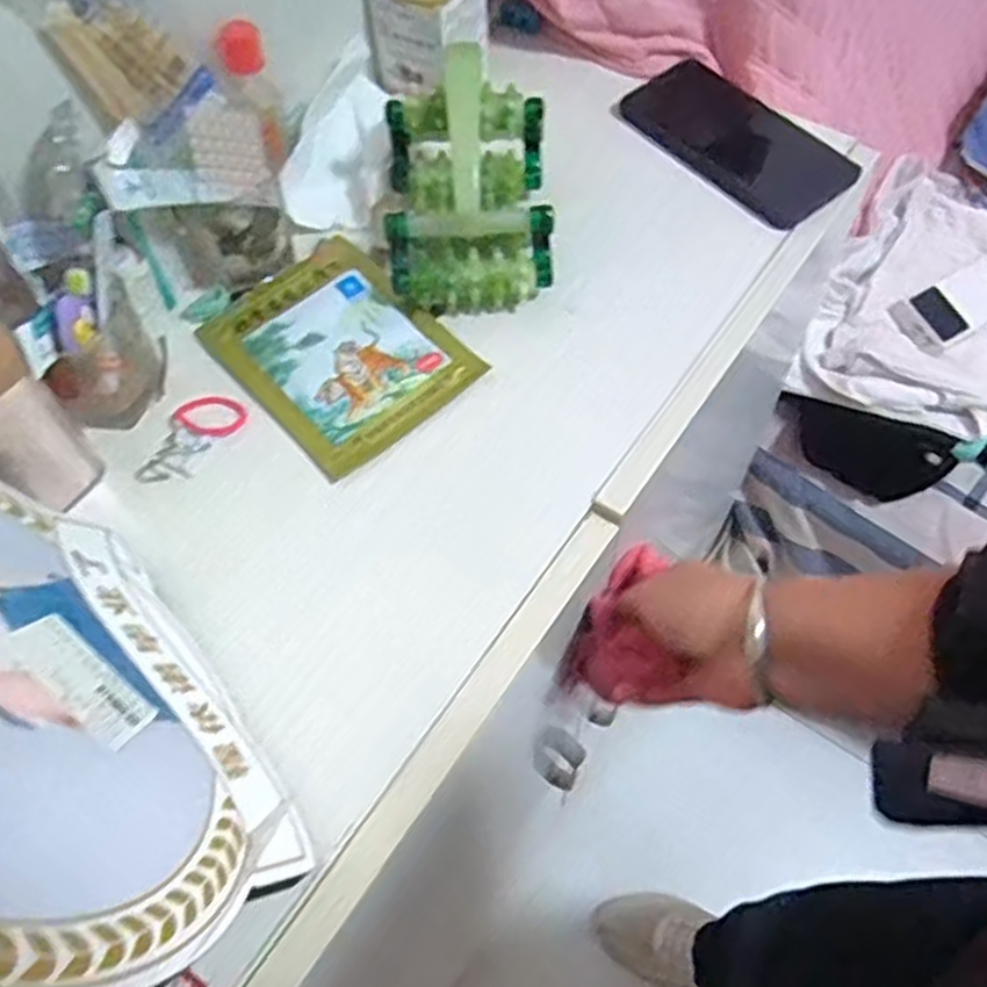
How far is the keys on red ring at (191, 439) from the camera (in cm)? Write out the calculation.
Opposite edges: (140, 483), (231, 397)
Real size ≈ 7.0 cm
Size in the image = √((231 − 140)² + (483 − 397)²) = 125 px
Focal length ≈ 870 px
Depth = focal length × real size / size in the image = 870 × 7.0 / 125 = 48.7 cm
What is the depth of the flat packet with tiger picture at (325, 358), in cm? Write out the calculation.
Opposite edges: (270, 278), (414, 429)
Real size ≈ 12.4 cm
Size in the image = √((414 − 270)² + (429 − 278)²) = 209 px
Depth = focal length × real size / size in the image = 870 × 12.4 / 209 = 51.6 cm
